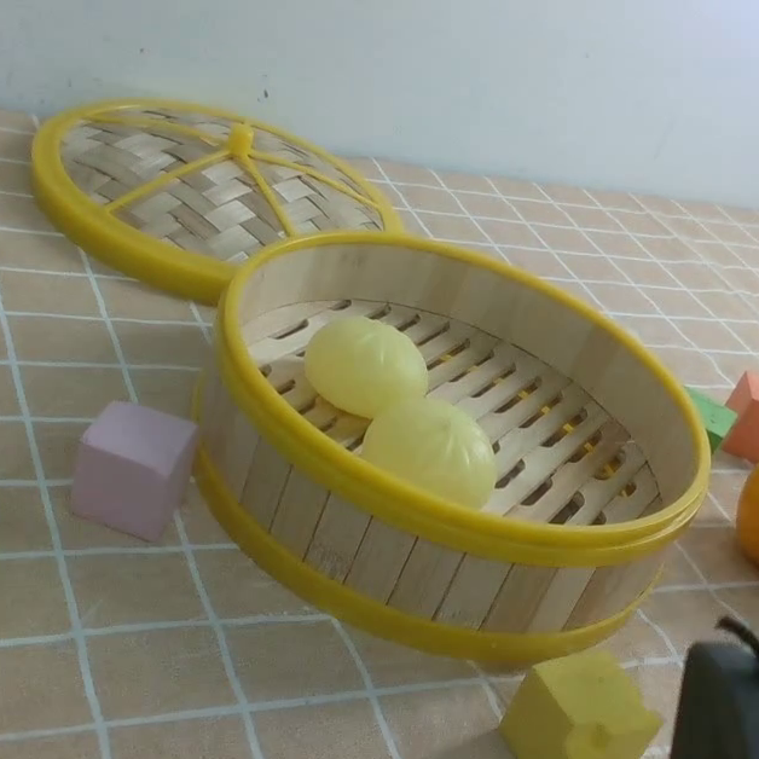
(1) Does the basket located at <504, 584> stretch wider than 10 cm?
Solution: yes
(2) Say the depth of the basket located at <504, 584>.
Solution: roughly 39.3 cm
